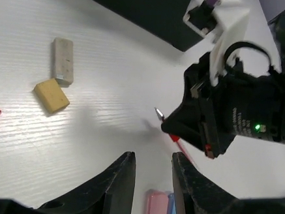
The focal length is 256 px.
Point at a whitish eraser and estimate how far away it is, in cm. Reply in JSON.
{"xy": [62, 61], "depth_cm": 28.1}
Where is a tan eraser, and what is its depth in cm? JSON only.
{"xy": [52, 95], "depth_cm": 26.2}
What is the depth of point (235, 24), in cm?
19.6
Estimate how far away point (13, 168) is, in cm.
23.2
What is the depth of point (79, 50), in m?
0.312
